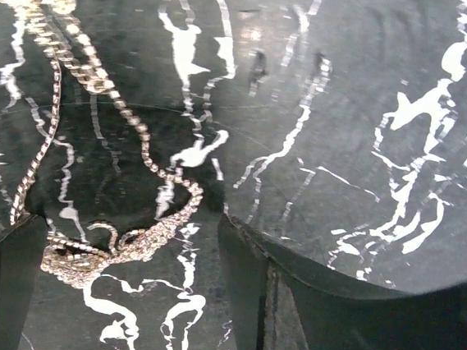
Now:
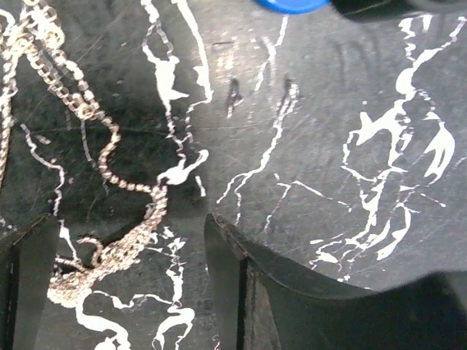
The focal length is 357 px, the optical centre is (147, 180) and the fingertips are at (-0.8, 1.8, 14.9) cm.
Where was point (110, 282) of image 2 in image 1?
[119, 266]
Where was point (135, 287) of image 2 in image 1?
[144, 271]
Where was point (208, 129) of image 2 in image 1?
[228, 108]
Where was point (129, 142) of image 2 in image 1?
[143, 120]
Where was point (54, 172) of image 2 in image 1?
[62, 149]
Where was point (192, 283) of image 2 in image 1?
[204, 270]
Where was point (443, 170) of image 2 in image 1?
out of view
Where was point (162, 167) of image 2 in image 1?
[177, 147]
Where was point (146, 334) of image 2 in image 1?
[155, 319]
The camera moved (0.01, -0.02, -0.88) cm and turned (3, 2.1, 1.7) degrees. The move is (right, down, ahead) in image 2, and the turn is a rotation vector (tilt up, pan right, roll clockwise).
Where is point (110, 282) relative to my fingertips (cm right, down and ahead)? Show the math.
Same point in image 1: (119, 266)
Lens distortion: small
Corrected for the turn = (119, 266) rotated by (-3, -2.1, -1.7) degrees = (108, 287)
Shift in y = 287 - 282 = 5 px, too small to triangulate
Depth by eye ≈ 17.8 cm
Right of the camera = (x - centre x) * depth / focal length = (110 - 147) * 17.8 / 357 = -1.8 cm
Down from the camera = (y - centre y) * depth / focal length = (282 - 180) * 17.8 / 357 = 5.1 cm
Offset = (right, down, depth) - fingertips = (-1.8, 5.1, 17.8) - (-0.8, 1.8, 14.9) = (-1.0, 3.3, 2.9) cm
Between the fingers? no
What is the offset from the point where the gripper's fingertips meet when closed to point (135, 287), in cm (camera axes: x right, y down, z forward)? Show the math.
Same point in image 1: (144, 271)
Lens distortion: small
Corrected for the turn = (144, 271) rotated by (-3, -2.1, -1.7) degrees = (134, 292)
Shift in y = 292 - 287 = 5 px, too small to triangulate
Depth by eye ≈ 18.3 cm
Right of the camera = (x - centre x) * depth / focal length = (135 - 147) * 18.3 / 357 = -0.6 cm
Down from the camera = (y - centre y) * depth / focal length = (287 - 180) * 18.3 / 357 = 5.5 cm
Offset = (right, down, depth) - fingertips = (-0.6, 5.5, 18.3) - (-0.8, 1.8, 14.9) = (0.2, 3.7, 3.4) cm
Between the fingers? no
